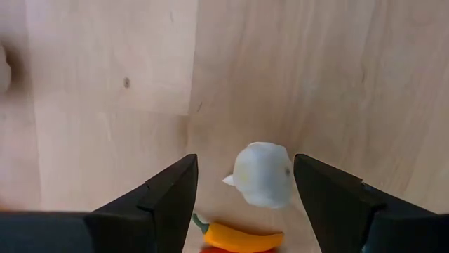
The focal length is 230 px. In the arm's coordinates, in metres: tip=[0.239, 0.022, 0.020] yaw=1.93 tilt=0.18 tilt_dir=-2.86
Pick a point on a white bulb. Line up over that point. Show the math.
White bulb: pixel (263, 174)
Going straight down, the gripper lands at: (247, 168)
Offset right in the image ≈ 0.007 m
Offset up in the image ≈ -0.003 m
Image right, in the arm's axes = (cos(yaw), sin(yaw)) = (cos(1.93), sin(1.93)) = (-0.352, 0.936)
Image up, in the arm's axes = (-sin(yaw), cos(yaw)) = (-0.936, -0.352)
Move = offset right · image right + offset up · image up = 0.007 · (-0.352, 0.936) + (-0.003) · (-0.936, -0.352) = (0.000, 0.008) m
Goal = tip + move = (0.239, 0.022) + (0.000, 0.008) = (0.239, 0.030) m
Distance to move = √(0.000² + 0.008²) = 0.008 m
Lined up already (within 0.02 m)? 0.008 < 0.02, so yes
